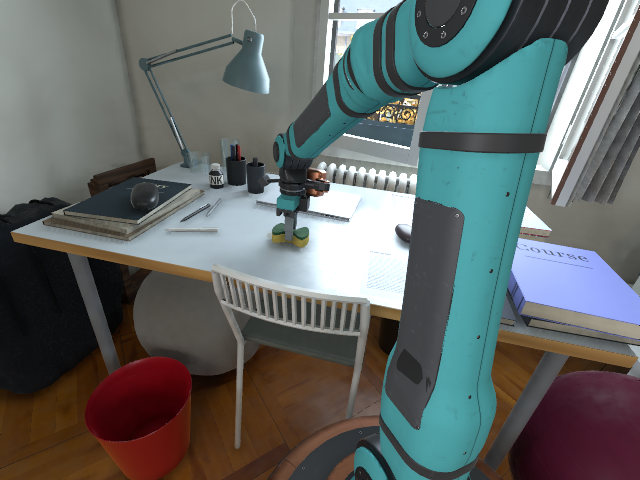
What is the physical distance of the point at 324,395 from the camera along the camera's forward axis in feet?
4.297

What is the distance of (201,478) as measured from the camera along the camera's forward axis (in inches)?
40.14

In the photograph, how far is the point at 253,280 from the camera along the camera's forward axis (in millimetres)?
638

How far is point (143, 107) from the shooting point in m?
1.703

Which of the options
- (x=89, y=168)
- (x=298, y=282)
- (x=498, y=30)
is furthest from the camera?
(x=89, y=168)

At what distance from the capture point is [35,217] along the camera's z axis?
1.084 metres

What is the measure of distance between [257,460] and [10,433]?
84.0cm

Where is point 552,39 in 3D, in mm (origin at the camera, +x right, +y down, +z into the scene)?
(168, -145, 234)

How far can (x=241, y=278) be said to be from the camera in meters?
0.645

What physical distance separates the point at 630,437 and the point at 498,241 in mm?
814

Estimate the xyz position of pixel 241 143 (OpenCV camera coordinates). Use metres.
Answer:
(-0.407, -0.501, 1.678)

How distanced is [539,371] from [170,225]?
1014mm

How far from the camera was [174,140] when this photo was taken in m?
1.751

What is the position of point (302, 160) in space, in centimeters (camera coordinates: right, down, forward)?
(-4.1, -18.5, 75.2)

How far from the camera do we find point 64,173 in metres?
1.400

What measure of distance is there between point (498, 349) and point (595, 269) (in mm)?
992

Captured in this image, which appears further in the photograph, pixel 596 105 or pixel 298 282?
pixel 596 105

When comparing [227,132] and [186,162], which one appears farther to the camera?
[227,132]

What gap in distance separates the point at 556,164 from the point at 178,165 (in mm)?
1586

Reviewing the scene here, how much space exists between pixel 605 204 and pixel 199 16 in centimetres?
194.0

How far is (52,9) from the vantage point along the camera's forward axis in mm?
1241

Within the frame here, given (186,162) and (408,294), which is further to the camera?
(186,162)

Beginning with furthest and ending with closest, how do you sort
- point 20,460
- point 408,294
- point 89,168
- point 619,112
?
point 89,168 → point 619,112 → point 20,460 → point 408,294
